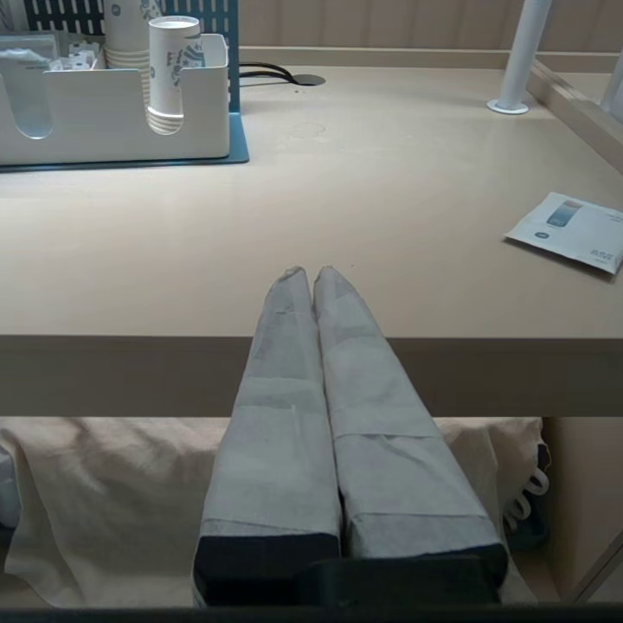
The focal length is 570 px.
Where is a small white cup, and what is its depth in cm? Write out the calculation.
Pixel: (176, 28)
Edge pixels: (151, 66), (204, 65)
Size in the image = sqrt((204 - 151)^2 + (66 - 65)^2) = 53 px
Physical size: about 5.5 cm
Distance from the camera = focal length * physical size / size in the image = 570 * 5.5 / 53 = 59.2 cm
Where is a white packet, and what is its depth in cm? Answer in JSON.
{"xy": [575, 228], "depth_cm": 53.5}
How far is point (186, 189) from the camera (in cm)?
59.5
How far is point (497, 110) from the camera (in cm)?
79.1
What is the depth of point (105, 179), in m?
0.614
